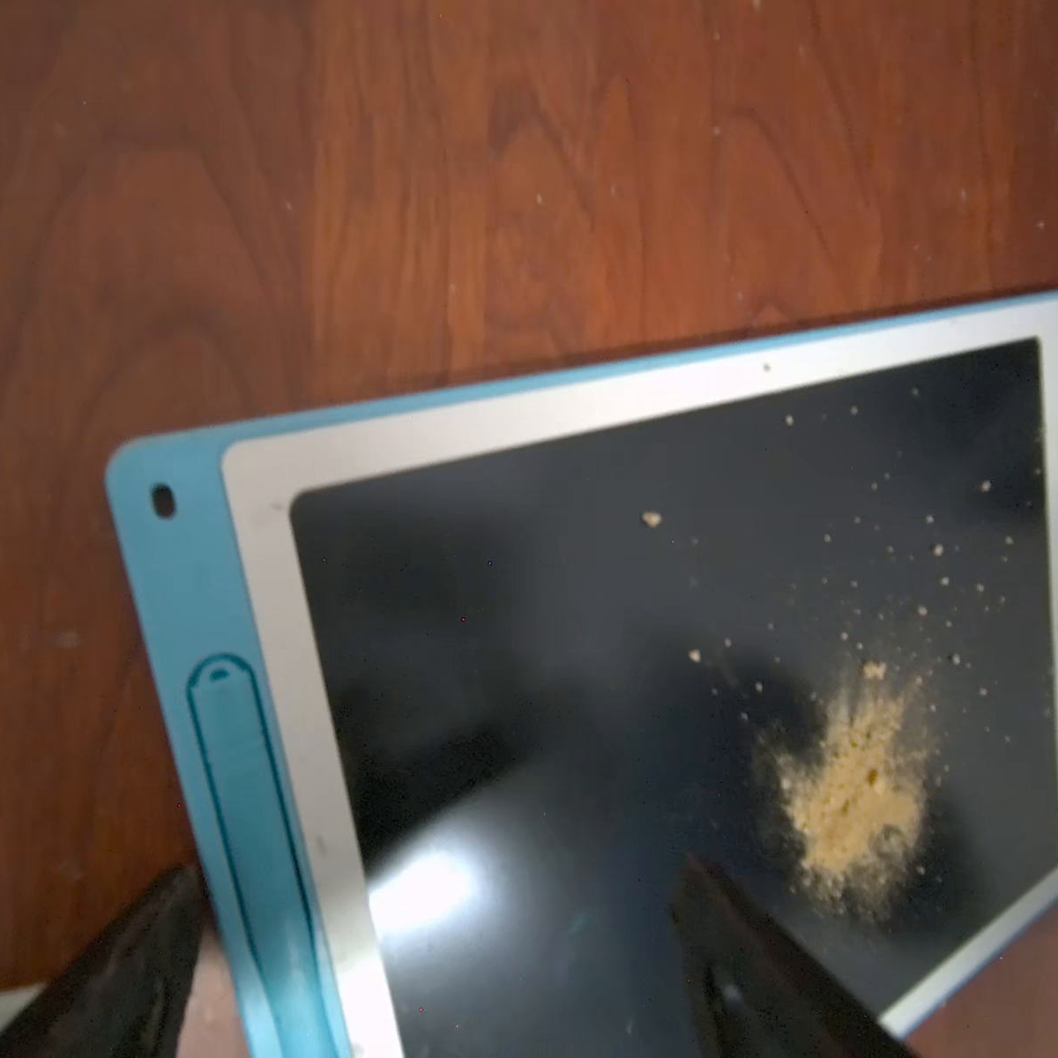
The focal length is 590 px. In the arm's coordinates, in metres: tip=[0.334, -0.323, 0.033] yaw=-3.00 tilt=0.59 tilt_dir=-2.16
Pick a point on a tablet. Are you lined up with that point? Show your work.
Tablet: at (552, 629)
Where the gripper would land: (410, 839)
Error right in the picture ≈ 0.030 m
Error up in the picture ≈ 0.033 m
Picture right, in the arm's axes = (cos(yaw), sin(yaw)) = (cos(-3.00), sin(-3.00)) = (-0.990, -0.141)
Picture up, in the arm's axes = (-sin(yaw), cos(yaw)) = (0.141, -0.990)
Move = error right * picture right + error up * picture up = 0.030 * (-0.990, -0.141) + 0.033 * (0.141, -0.990) = (-0.025, -0.037) m
Target = tip + move = (0.334, -0.323) + (-0.025, -0.037) = (0.309, -0.360) m
Distance to move = sqrt((-0.025)^2 + (-0.037)^2) = 0.045 m
Lined up (within 0.02 m)? 0.045 >= 0.02, so no
